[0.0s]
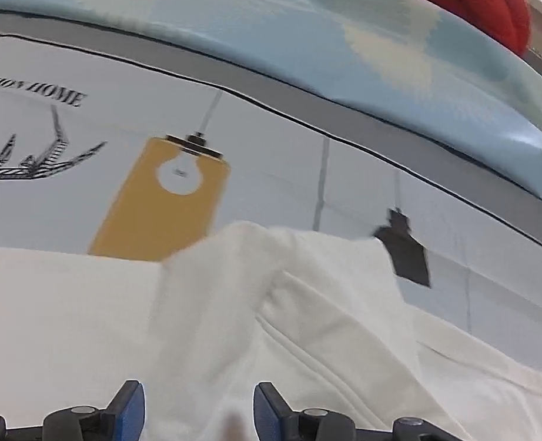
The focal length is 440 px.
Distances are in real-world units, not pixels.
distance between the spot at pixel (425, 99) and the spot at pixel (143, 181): 32 cm
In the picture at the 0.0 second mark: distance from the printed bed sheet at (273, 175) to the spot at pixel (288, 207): 3 cm
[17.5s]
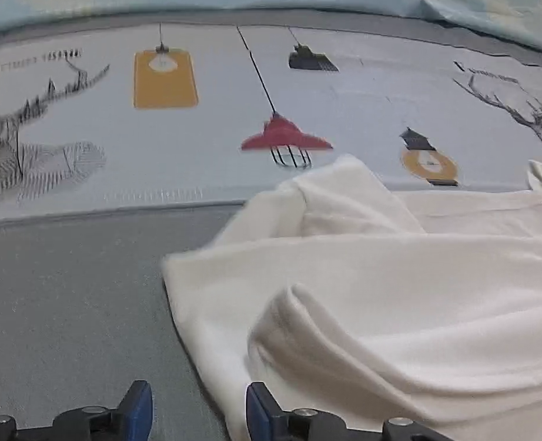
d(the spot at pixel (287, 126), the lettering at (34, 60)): 31 cm
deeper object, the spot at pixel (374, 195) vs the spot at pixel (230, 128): the spot at pixel (230, 128)
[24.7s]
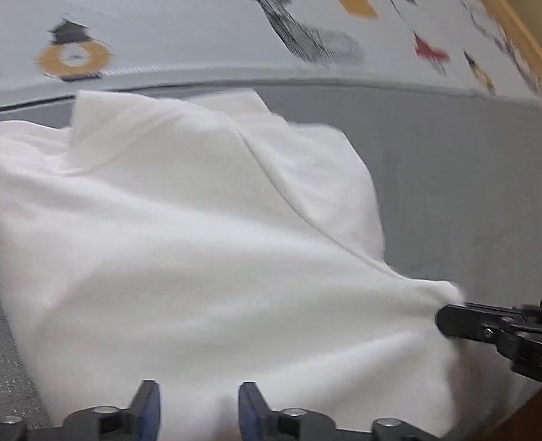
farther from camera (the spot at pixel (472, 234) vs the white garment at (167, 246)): the spot at pixel (472, 234)
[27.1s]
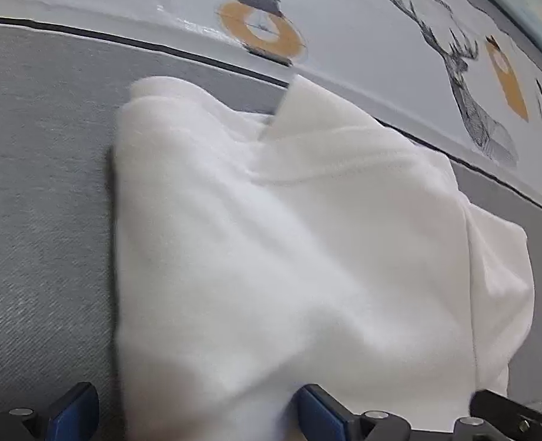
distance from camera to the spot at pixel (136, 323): 13 cm
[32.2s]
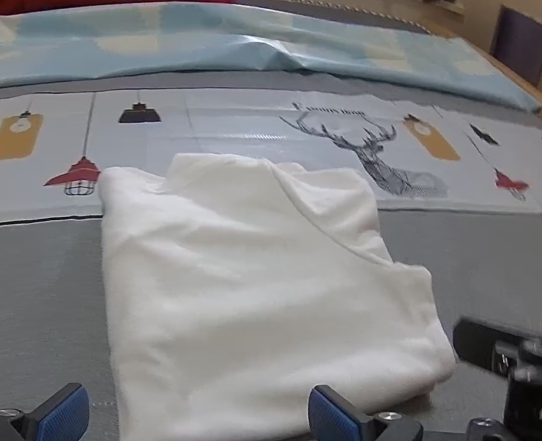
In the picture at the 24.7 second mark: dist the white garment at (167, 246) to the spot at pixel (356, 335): 9 cm
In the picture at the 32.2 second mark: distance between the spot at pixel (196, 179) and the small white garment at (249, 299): 15 cm
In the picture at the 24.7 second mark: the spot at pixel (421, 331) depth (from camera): 21 cm
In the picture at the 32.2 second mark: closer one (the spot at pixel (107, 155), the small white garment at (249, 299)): the small white garment at (249, 299)
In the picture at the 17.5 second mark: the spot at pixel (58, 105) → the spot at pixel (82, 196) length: 14 cm
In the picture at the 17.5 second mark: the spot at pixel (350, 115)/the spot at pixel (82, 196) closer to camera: the spot at pixel (82, 196)
